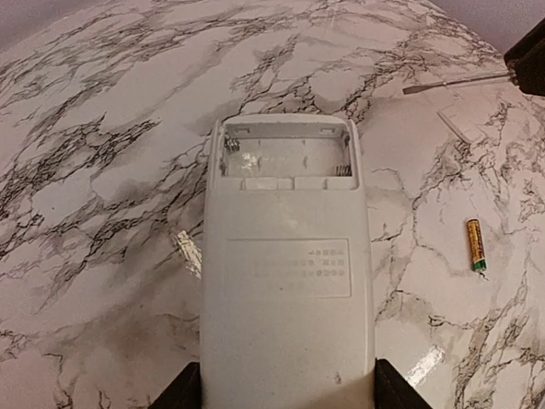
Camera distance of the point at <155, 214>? About 20.5 centimeters from the camera.
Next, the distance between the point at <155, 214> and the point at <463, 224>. About 23.8 centimeters apart.
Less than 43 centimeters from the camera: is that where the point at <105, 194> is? yes
